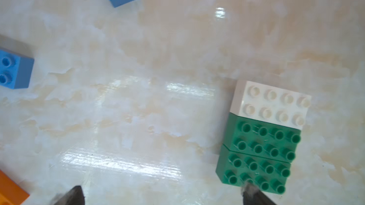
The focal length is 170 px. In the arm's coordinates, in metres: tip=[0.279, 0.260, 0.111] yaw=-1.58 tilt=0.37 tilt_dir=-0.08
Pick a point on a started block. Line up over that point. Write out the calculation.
Started block: pixel (262, 137)
Where the gripper would land: (158, 141)
Gap right in the image ≈ 0.100 m
Gap up in the image ≈ 0.014 m
Image right, in the arm's axes = (cos(yaw), sin(yaw)) = (cos(-1.58), sin(-1.58)) = (-0.009, -1.000)
Image up, in the arm's axes = (-sin(yaw), cos(yaw)) = (1.000, -0.009)
Move = gap right × image right + gap up × image up = 0.100 × (-0.009, -1.000) + 0.014 × (1.000, -0.009) = (0.013, -0.100) m
Goal = tip + move = (0.279, 0.260) + (0.013, -0.100) = (0.292, 0.160) m
Distance to move = √(0.013² + (-0.100)²) = 0.101 m
Lined up to begin with (within 0.02 m)? 0.101 ≥ 0.02, so no
